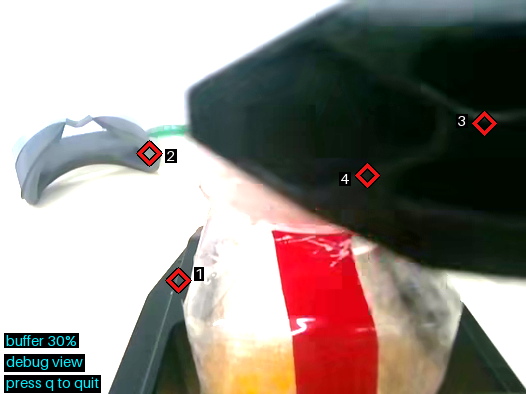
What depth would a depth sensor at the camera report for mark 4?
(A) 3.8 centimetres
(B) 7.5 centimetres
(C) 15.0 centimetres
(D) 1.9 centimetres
B

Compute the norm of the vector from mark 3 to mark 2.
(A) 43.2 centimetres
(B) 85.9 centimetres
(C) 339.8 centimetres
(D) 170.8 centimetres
A

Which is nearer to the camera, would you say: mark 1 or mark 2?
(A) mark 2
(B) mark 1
B

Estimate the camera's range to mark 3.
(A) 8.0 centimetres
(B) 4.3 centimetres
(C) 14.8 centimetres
A

